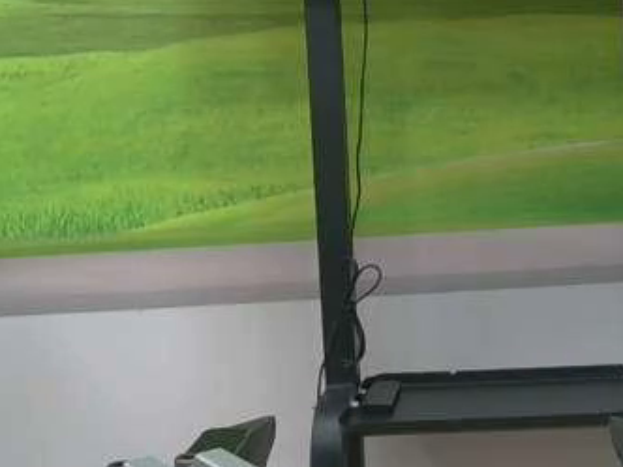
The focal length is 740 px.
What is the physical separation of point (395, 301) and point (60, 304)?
1.565ft

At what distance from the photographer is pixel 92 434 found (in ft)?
3.583

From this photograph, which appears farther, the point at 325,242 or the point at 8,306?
the point at 8,306

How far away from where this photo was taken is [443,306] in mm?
1017

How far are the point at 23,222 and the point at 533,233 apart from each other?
0.723 metres

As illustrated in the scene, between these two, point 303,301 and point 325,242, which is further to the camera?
point 303,301

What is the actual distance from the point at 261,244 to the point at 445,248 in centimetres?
25.8

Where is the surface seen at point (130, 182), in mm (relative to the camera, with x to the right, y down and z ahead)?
(-252, -70, 1083)

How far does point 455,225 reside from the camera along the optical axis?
101.4cm

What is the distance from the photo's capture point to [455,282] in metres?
1.014

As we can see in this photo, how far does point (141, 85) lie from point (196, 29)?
0.361 feet

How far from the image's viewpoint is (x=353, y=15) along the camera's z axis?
1.031 metres

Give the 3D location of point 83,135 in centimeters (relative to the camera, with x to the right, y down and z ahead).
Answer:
(-31.7, -13.6, 109.3)

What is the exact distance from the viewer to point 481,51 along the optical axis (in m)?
1.008

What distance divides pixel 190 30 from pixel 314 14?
0.229 meters

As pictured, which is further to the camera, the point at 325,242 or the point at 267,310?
the point at 267,310

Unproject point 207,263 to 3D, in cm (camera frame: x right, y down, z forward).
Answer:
(-14.4, 4.4, 106.6)

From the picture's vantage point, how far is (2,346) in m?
1.111

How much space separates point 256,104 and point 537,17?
0.409m

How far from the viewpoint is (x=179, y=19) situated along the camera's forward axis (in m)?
1.072

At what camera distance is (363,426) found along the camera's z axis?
75.6 centimetres
